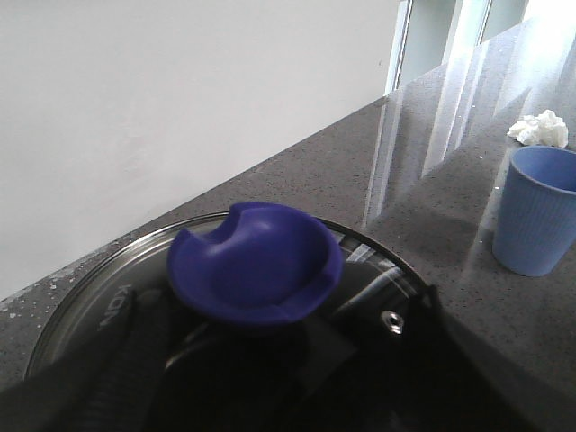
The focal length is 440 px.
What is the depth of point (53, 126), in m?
0.359
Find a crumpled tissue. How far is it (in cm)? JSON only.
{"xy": [541, 130], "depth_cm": 62.1}
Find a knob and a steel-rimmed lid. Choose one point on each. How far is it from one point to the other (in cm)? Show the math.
Knob: at (256, 265), depth ~ 17.1 cm
Steel-rimmed lid: at (90, 288), depth ~ 21.6 cm
Offset across the image ~ 8.6 cm
Depth offset = 21.6 - 17.1 = 4.5 cm
Straight-line distance = sqrt(offset across the image**2 + depth offset**2) = sqrt(8.6**2 + 4.5**2) = 9.7 cm
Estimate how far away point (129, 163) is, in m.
0.430
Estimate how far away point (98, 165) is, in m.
0.405
